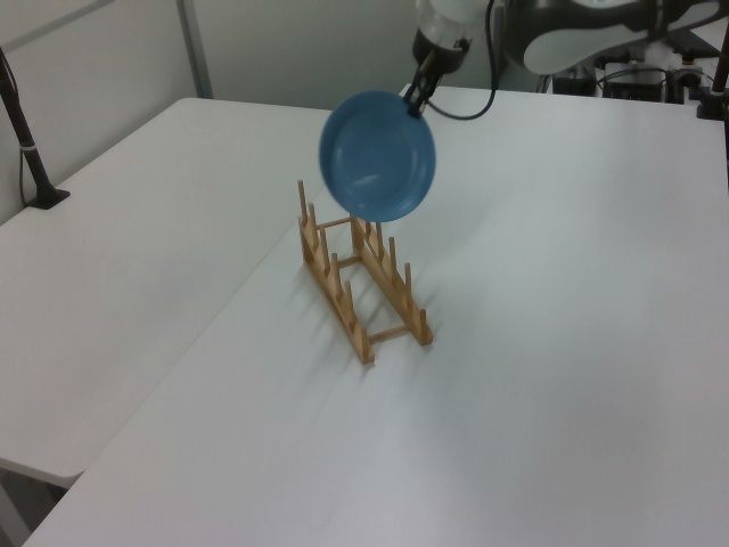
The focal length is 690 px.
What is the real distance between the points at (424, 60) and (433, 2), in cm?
9.6
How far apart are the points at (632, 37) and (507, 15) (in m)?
0.14
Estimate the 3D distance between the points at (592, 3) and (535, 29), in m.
0.07
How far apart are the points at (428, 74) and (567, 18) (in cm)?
24.0
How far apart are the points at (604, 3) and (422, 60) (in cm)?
25.9
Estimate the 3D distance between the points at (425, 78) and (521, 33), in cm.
21.0
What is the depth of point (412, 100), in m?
0.96
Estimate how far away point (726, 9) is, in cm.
74.6
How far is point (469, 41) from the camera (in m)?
0.89
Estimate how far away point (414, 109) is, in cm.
104.9
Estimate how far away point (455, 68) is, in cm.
94.1
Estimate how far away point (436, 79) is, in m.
0.97
